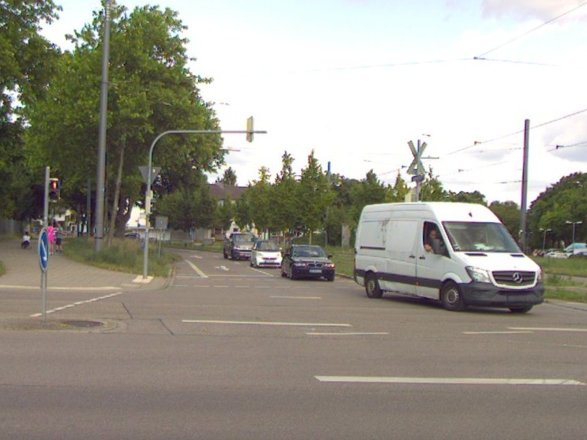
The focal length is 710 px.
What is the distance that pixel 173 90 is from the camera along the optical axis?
37.6 m

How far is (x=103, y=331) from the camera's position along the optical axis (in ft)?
31.6

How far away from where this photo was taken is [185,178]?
67.9m

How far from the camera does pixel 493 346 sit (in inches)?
408

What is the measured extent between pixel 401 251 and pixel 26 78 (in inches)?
592

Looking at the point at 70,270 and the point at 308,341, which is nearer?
the point at 308,341

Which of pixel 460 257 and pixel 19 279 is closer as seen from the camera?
pixel 460 257

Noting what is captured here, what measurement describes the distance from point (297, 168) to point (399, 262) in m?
27.0

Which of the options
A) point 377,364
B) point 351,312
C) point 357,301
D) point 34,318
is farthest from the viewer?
point 357,301

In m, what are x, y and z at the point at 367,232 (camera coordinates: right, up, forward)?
(1.97, -0.34, 20.51)

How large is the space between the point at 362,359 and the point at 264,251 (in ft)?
103

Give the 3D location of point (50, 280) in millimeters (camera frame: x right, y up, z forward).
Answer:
(-6902, -1653, 19355)

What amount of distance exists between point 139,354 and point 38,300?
5.84 m

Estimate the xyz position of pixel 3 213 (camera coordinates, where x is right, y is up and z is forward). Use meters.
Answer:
(-21.60, 0.49, 50.28)

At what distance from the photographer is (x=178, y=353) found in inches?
322

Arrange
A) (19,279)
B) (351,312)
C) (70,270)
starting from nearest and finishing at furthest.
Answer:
1. (351,312)
2. (19,279)
3. (70,270)

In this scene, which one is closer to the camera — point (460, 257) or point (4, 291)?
point (4, 291)

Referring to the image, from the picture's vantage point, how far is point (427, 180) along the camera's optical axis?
51.6 m

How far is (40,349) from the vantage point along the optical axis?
8.03 metres

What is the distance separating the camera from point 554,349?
10224 mm

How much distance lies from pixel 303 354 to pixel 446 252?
905 centimetres

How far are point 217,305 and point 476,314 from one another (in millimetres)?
5092

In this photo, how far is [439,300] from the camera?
683 inches
